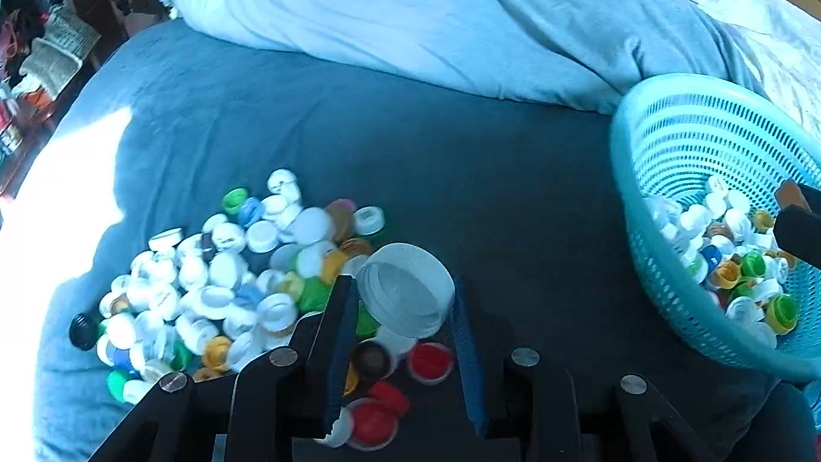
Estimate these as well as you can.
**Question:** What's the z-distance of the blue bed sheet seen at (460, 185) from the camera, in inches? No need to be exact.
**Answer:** About 16 in.

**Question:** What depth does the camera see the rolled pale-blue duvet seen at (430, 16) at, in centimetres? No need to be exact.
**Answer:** About 59 cm.

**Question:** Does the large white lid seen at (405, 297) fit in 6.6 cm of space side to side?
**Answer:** Yes.

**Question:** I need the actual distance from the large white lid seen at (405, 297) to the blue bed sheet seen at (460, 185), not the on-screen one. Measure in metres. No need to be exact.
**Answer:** About 0.29 m.

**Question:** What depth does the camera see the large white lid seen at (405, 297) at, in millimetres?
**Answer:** About 113 mm.

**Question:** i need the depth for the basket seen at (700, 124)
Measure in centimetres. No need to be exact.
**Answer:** About 34 cm.

